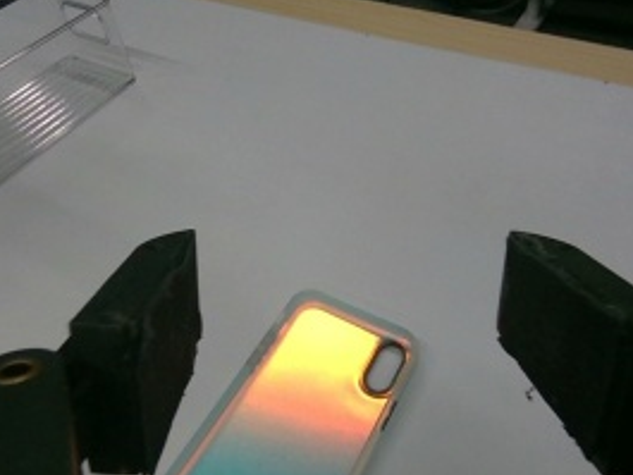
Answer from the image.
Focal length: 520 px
(1) So how far away from us is the orange-to-teal sheen at pixel (x=302, y=414) in this picture? Give it in cm.
Solution: 25.0 cm
(2) Find the depth of the spot at pixel (x=84, y=32). Give it in cm.
Solution: 48.7 cm
(3) How far from the camera would you say the spot at pixel (x=232, y=323) is? Give it in cm.
Solution: 28.6 cm
(4) With the spot at pixel (x=383, y=383) as zero, what's the depth of the spot at pixel (x=521, y=177)? Give it in cm.
Solution: 8.3 cm
(5) Please tell me the depth of the spot at pixel (x=459, y=230) as seen from the camera. Give it in cm.
Solution: 31.7 cm
(6) Straight-line distance, the orange-to-teal sheen at pixel (x=302, y=414) to the spot at pixel (x=123, y=368)? Give it in cm.
Solution: 19.6 cm
(7) Depth check: is the spot at pixel (x=123, y=368) in front of the spot at pixel (x=216, y=32) from the camera's point of view? Yes or no?
Solution: yes
(8) What's the distance between the spot at pixel (x=84, y=32) and the spot at pixel (x=459, y=230)? Give it in cm.
Solution: 40.1 cm
